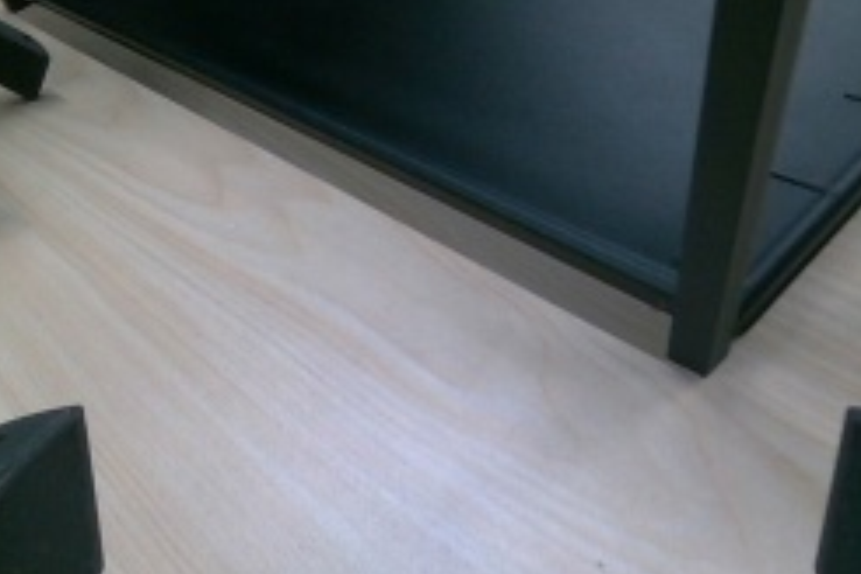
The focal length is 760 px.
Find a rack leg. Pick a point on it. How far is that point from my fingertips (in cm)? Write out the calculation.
Where the fingertips would meet: at (447, 429), depth ≈ 11.2 cm
Rack leg: at (729, 159), depth ≈ 12.0 cm
Forward = object depth − fingertip depth = 12.0 − 11.2 = 0.8 cm
Right of the fingertips ≈ 4.5 cm
Down from the fingertips ≈ -4.2 cm
Total distance = √(forward² + right² + down²) = √(0.8² + 4.5² + (-4.2)²) = 6.2 cm
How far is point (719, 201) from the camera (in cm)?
12.6
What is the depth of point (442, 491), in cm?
14.9
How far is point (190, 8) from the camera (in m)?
0.296
